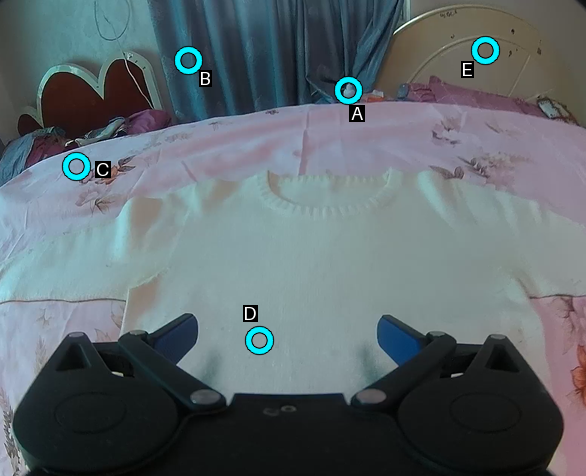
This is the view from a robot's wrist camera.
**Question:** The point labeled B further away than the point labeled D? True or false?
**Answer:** true

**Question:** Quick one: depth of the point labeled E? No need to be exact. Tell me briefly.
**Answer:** About 1078 mm.

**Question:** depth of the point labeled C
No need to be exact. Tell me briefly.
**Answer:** 448 mm or so.

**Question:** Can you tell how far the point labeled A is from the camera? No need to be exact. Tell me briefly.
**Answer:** It's 1263 mm away.

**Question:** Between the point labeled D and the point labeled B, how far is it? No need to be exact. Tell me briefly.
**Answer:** Estimated: 1529 mm.

